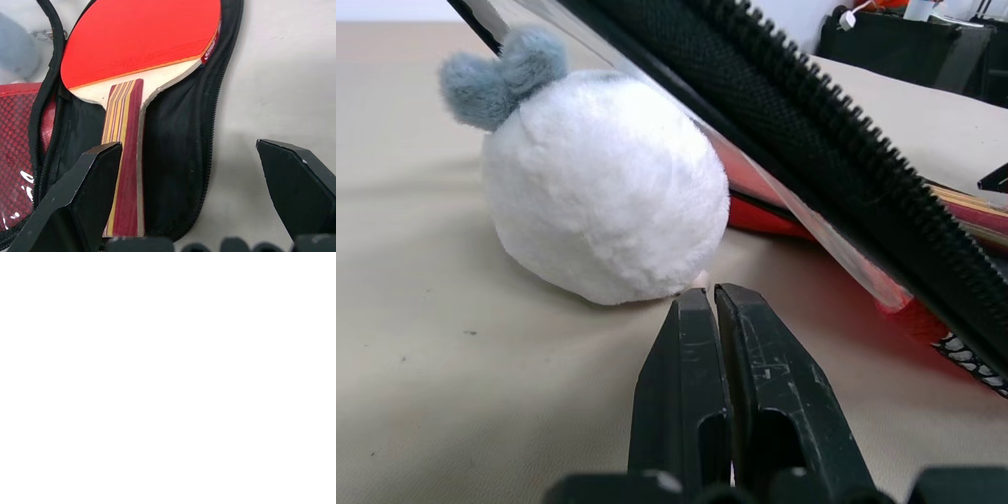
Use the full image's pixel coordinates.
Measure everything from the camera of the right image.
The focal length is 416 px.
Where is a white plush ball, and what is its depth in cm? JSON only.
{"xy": [599, 189], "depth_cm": 11.2}
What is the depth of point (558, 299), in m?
0.15
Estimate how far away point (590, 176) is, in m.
0.11
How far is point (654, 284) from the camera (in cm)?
13.5
